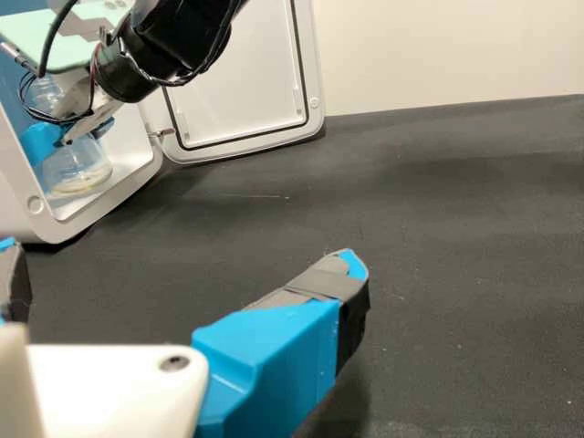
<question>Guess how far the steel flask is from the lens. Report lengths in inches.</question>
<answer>I don't see any steel flask in this image.</answer>
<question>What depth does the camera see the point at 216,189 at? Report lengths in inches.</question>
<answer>The point at 216,189 sits about 21.7 inches away.</answer>
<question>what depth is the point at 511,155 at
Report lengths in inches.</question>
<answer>About 19.7 inches from the camera.</answer>
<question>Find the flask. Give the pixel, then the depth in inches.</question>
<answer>78,166, 23.7 inches</answer>
